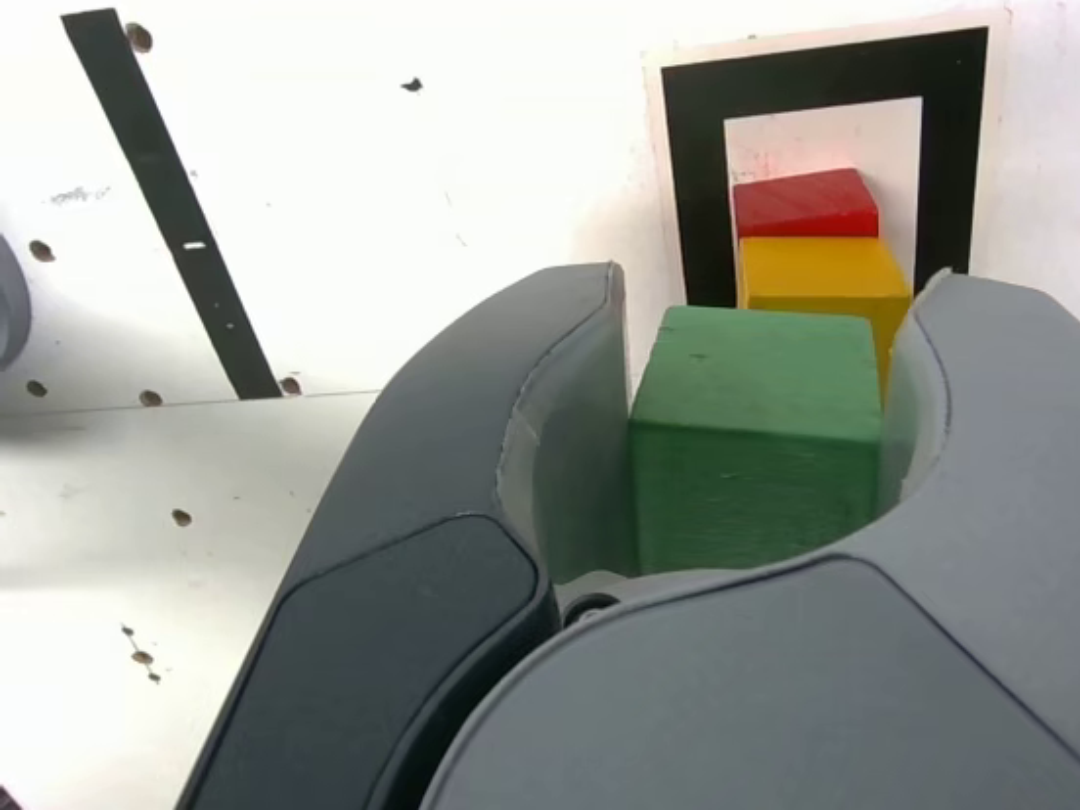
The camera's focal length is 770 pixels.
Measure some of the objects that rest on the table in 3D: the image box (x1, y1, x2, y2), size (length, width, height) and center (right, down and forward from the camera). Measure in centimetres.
1. red block: [732, 168, 878, 239], [4.0, 1.0, 3.8], [7.9, -6.3, 22.3] cm

